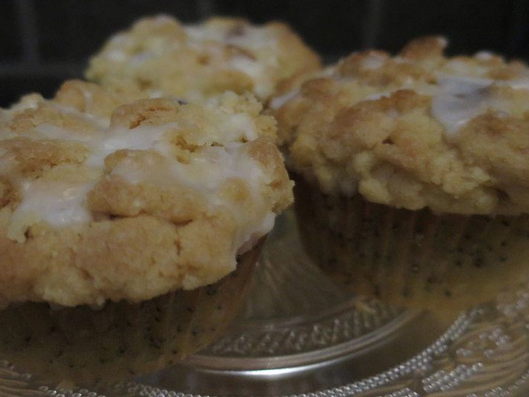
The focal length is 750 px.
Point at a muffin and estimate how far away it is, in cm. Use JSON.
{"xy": [201, 58], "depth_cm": 24.6}
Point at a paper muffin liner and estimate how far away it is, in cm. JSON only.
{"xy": [116, 330], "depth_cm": 17.6}
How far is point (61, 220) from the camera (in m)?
0.16
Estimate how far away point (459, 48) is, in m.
0.37
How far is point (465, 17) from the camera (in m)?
0.36
